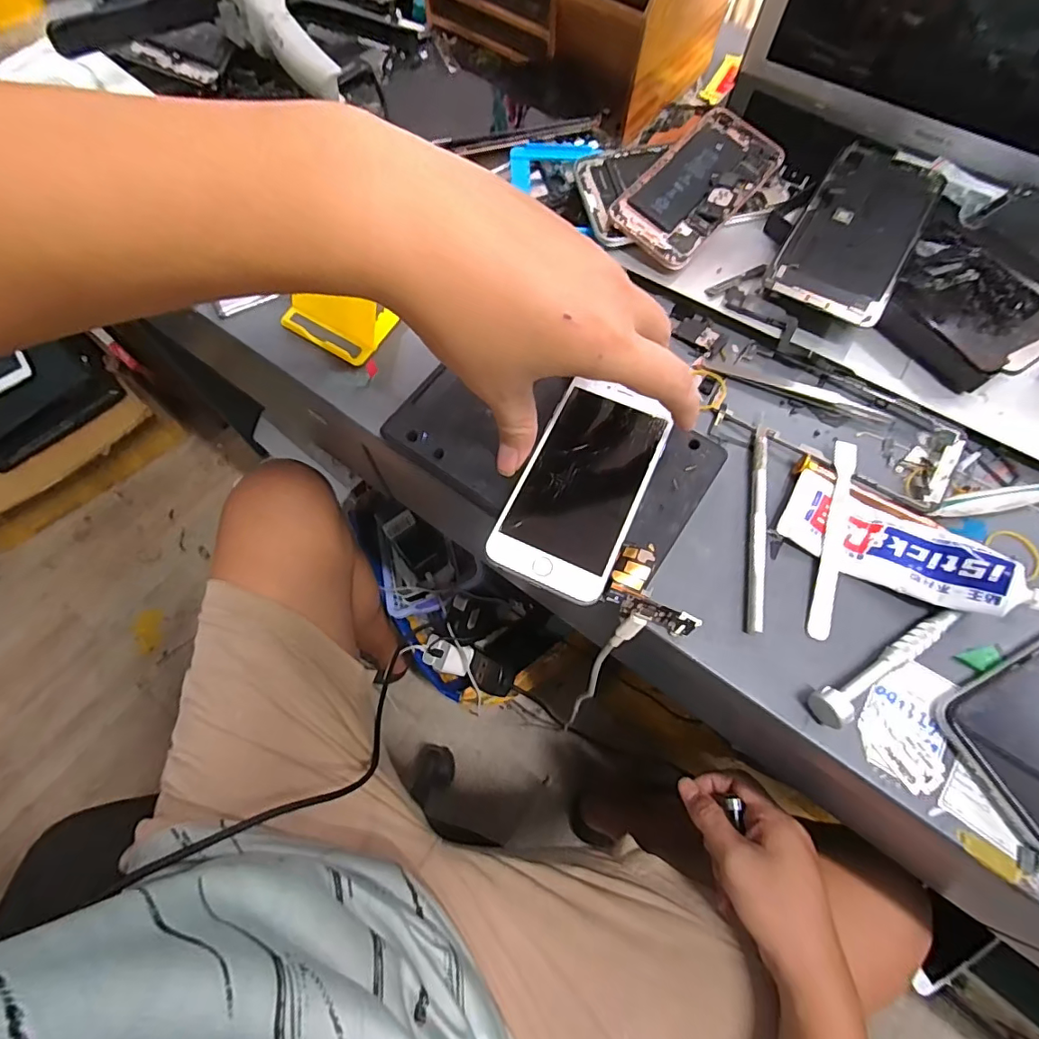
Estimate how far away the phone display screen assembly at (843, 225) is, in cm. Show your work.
Edge pixels: (890, 156), (815, 310)
True span parallel to the image plane ≈ 11.7 cm
Apparent span = √((890 − 815)² + (310 − 156)²) = 171 px
Focal length ≈ 510 px
Depth = focal length × true span ÷ apparent span = 510 × 11.7 ÷ 171 = 34.9 cm
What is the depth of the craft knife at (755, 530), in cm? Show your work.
Edge pixels: (761, 426), (753, 634)
True span parallel to the image plane ≈ 12.0 cm
Apparent span = √((761 − 753)² + (634 − 426)²) = 208 px
Depth = focal length × true span ÷ apparent span = 510 × 12.0 ÷ 208 = 29.4 cm
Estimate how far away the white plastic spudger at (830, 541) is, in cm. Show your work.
Edge pixels: (848, 443), (816, 640)
True span parallel to the image plane ≈ 11.4 cm
Apparent span = √((848 − 816)² + (640 − 443)²) = 200 px
Depth = focal length × true span ÷ apparent span = 510 × 11.4 ÷ 200 = 29.1 cm
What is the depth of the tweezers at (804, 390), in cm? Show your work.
Edge pixels: (694, 363), (891, 418)
True span parallel to the image plane ≈ 13.3 cm
Apparent span = √((891 − 694)² + (418 − 363)²) = 205 px
Depth = focal length × true span ÷ apparent span = 510 × 13.3 ÷ 205 = 33.1 cm
